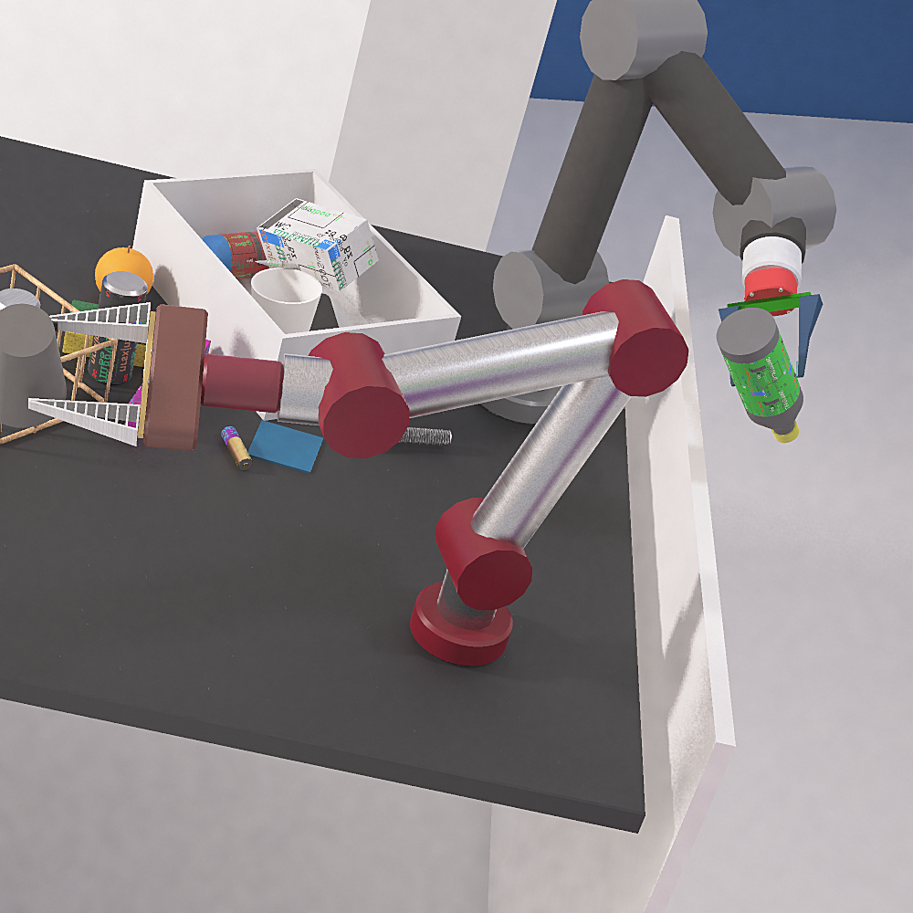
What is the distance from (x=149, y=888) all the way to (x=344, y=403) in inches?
53.66

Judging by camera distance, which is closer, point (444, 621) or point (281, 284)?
point (444, 621)

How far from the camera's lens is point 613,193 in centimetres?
243.4

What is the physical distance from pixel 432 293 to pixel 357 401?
74.6 cm

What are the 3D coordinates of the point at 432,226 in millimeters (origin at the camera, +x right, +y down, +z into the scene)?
(-54, -517, 4531)

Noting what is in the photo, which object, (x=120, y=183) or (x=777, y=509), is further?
(x=777, y=509)

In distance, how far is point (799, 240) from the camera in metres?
2.359

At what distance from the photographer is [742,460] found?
4351 mm

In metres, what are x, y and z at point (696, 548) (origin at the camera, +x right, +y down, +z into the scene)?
(0.267, 0.102, 2.242)

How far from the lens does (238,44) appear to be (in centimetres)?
369.3

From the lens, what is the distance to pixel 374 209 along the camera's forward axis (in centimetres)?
451.4

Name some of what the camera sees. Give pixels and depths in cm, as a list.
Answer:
- tile (285,446): 241.0 cm
- battery (236,448): 235.8 cm

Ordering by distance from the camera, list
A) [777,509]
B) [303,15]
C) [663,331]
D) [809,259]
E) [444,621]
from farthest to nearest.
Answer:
1. [809,259]
2. [777,509]
3. [303,15]
4. [444,621]
5. [663,331]

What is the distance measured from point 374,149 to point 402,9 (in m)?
0.329

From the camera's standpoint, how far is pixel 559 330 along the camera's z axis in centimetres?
195.6

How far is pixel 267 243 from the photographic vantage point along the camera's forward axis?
102.13 inches

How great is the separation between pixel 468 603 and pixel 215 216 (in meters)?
0.837

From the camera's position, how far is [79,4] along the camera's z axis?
144.24 inches
